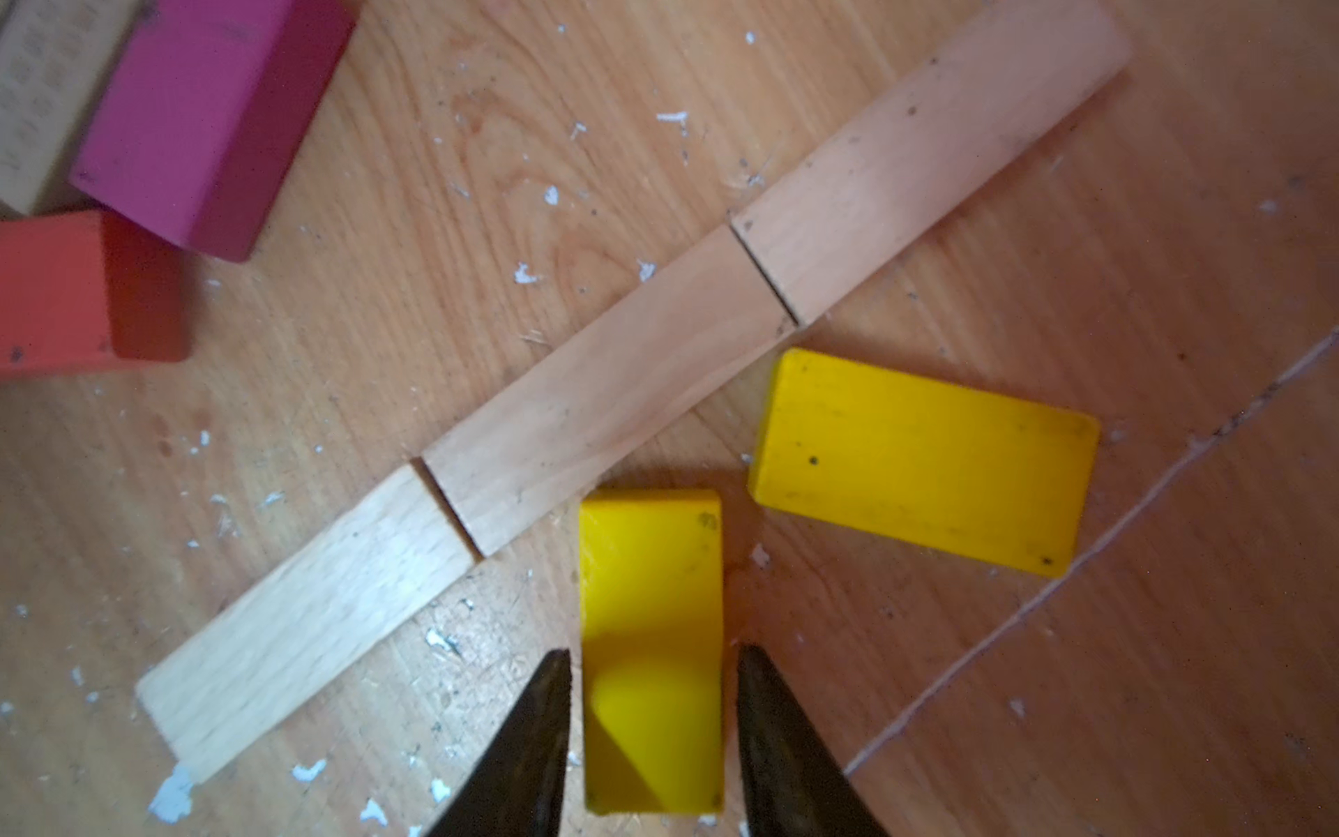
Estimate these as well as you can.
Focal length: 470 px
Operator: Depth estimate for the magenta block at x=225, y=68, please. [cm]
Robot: Its depth is about 9.9 cm.
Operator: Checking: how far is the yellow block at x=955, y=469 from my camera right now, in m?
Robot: Roughly 0.088 m from the viewpoint.
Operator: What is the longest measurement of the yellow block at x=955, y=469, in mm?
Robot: Somewhere around 60 mm.
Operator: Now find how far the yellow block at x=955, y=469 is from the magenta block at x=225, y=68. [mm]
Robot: It comes to 168 mm.
